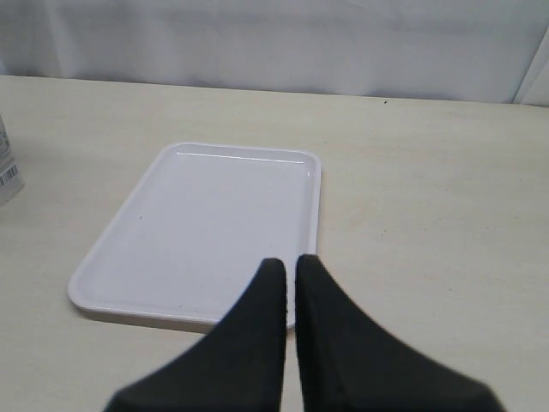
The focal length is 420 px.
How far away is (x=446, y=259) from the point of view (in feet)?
1.283

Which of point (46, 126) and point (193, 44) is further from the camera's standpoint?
point (193, 44)

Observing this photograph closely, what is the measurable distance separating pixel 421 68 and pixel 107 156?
488 millimetres

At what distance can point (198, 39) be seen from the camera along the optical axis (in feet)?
2.276

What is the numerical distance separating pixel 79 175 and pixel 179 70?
1.011ft

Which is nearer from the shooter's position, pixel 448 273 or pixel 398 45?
pixel 448 273

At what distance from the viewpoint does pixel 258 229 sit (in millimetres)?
420

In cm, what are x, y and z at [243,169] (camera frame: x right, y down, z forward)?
(-3.7, -2.3, 51.1)

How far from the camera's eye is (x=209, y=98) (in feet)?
2.277

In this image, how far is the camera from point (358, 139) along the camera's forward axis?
583 mm

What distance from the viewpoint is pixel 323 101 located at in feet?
2.267

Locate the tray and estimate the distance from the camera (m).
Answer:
(207, 215), 0.436 m

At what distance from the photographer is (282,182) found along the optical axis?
490 mm

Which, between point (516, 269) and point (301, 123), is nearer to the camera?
point (516, 269)

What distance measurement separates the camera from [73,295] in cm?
33.9

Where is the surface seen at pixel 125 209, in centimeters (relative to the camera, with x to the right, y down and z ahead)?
(-15.0, 2.2, 43.0)

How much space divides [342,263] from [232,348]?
1.065 feet

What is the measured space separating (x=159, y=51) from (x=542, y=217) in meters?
0.604
